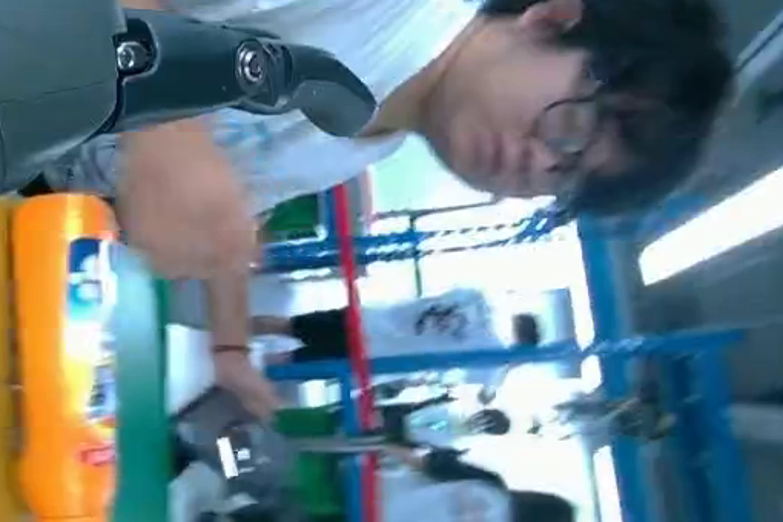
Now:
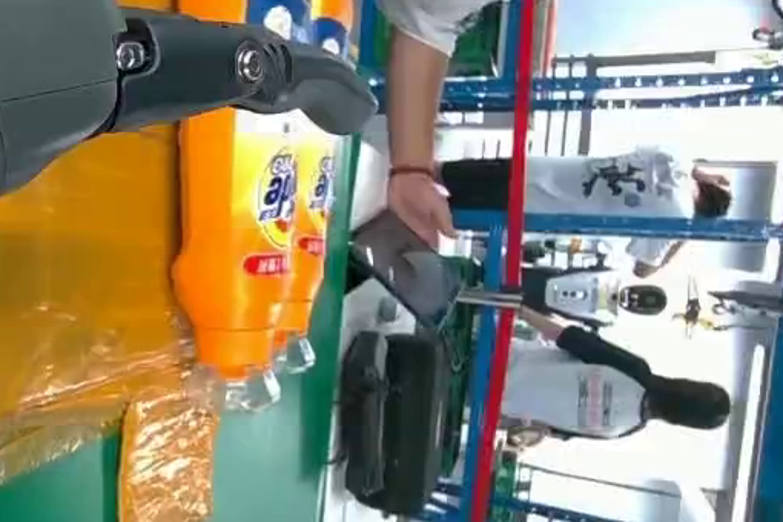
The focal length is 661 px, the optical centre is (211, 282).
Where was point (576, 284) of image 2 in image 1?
[430, 416]
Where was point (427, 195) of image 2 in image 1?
[248, 366]
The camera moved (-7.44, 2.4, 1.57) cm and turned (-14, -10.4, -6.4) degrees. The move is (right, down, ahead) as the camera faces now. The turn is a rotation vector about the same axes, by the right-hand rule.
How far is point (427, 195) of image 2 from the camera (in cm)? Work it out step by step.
Same point in image 1: (248, 366)
Lens distortion: small
With the camera's turn undone = (248, 366) rotated by (14, 10.4, 6.4) degrees = (370, 214)
Disparity in x = 370 - 427 = -57 px
Pixels from centre = 370 - 211 = 159 px
Depth = (focal length * move right - pixels from centre * move ahead) / disparity = (661 * (-7.44) - 159 * 1.57) / (-57) = (-4917.84 - 249.63) / (-57) = -5167.47 / (-57) = 90.7 cm
